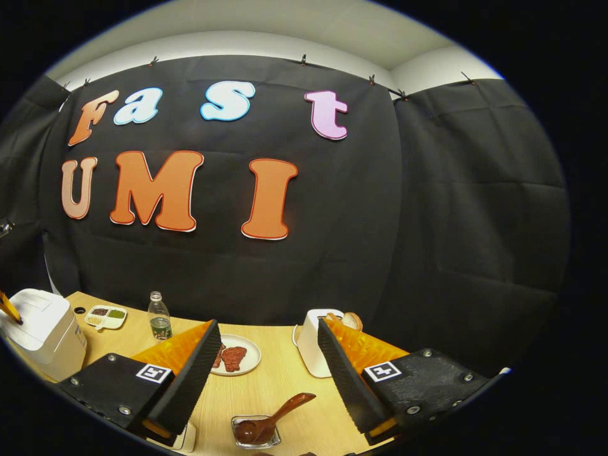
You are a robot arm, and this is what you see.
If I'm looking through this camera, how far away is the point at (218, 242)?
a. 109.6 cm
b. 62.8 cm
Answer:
b
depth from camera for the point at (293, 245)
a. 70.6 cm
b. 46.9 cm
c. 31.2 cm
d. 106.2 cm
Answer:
a
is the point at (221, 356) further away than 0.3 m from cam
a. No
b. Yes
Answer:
b
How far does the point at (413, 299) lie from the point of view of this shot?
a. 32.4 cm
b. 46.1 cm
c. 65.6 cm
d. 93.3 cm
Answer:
c
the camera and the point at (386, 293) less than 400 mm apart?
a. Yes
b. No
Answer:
b
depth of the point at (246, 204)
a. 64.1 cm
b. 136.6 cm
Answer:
a
